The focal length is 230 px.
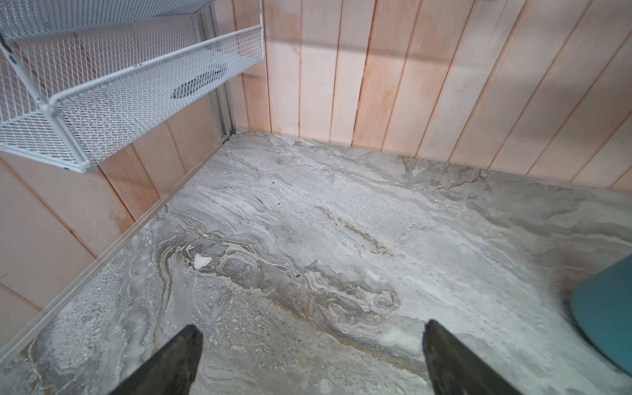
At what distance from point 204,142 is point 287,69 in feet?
0.716

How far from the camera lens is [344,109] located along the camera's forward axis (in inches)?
18.26

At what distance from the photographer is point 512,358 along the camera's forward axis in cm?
20.8

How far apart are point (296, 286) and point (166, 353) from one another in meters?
0.179

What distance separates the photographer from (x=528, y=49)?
0.358m

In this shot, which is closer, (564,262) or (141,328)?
(141,328)

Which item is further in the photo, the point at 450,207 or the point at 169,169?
the point at 169,169

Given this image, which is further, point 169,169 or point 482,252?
point 169,169

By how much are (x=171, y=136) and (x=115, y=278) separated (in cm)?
24.0

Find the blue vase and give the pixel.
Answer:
(608, 311)

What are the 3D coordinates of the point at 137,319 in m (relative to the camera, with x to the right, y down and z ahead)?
(-0.173, 0.111, 0.210)

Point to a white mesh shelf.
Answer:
[116,84]

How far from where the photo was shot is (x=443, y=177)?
0.402 metres

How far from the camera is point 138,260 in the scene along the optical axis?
25.5cm

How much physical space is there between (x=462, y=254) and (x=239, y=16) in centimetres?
50.1

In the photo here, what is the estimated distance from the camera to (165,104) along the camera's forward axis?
22.9cm

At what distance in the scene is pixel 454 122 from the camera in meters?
0.435

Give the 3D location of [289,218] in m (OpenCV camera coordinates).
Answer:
(-0.039, 0.028, 0.314)

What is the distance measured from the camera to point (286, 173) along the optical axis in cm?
38.8
